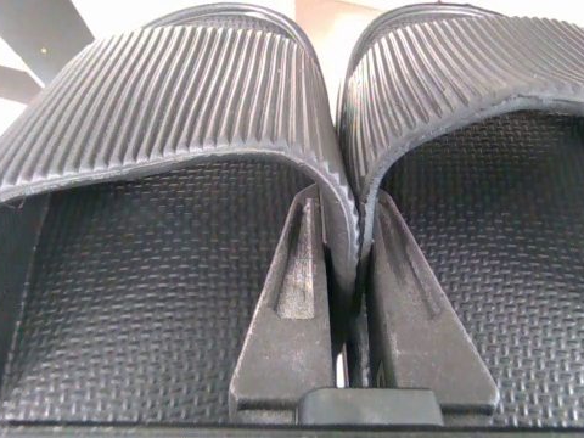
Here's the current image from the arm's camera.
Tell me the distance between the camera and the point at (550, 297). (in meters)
about 0.114 metres
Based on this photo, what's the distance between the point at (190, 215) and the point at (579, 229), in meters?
about 0.123 metres
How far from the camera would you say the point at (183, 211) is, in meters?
about 0.125 metres
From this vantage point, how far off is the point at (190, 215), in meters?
about 0.125 metres
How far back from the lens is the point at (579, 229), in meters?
about 0.121 metres
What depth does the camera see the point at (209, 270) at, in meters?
about 0.120 metres
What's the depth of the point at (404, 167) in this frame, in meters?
about 0.127 metres
